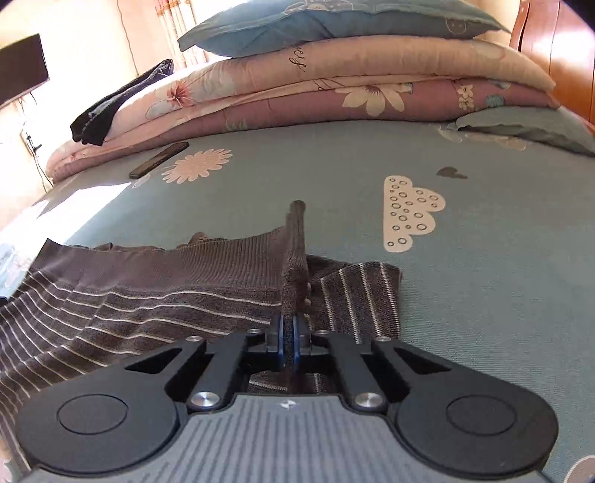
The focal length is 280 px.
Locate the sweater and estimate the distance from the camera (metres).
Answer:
(148, 290), 0.215 metres

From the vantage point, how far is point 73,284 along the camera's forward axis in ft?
0.887

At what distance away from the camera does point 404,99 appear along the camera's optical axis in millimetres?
462

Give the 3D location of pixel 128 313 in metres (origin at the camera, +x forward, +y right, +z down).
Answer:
(0.193, -0.128, 0.046)

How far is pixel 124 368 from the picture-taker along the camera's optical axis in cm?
6.3

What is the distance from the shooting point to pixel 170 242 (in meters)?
0.304

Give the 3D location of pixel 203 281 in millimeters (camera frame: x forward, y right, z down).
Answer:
(209, -66, 20)

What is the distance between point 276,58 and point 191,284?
52.6 cm

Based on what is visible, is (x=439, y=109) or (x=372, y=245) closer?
(x=372, y=245)

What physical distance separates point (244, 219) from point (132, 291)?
0.145 metres

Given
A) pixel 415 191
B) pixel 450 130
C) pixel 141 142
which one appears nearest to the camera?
pixel 415 191

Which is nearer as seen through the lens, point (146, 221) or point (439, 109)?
point (146, 221)

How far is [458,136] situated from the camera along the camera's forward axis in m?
0.398

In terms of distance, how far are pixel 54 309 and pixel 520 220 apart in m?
0.540

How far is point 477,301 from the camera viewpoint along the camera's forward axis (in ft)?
0.553

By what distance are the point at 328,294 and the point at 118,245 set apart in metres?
0.304

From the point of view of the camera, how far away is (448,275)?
0.192 meters

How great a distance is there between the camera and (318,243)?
0.250 metres
